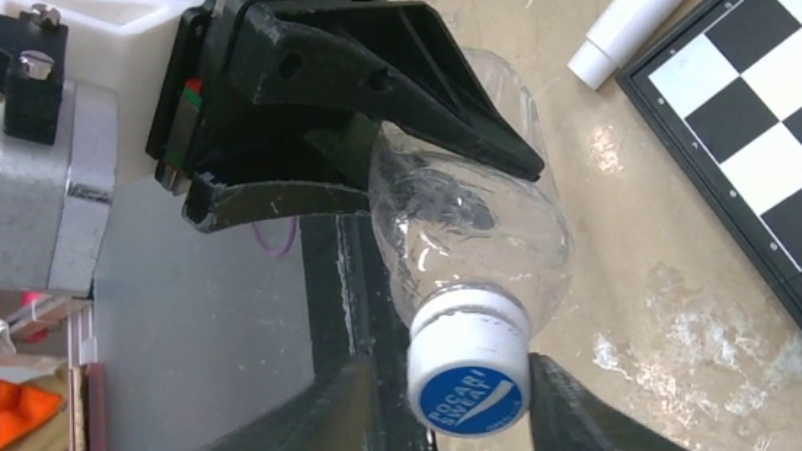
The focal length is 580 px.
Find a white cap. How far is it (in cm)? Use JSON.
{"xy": [467, 351], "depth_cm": 12.8}
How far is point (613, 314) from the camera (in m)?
0.355
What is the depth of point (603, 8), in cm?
37.7
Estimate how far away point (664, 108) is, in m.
0.329
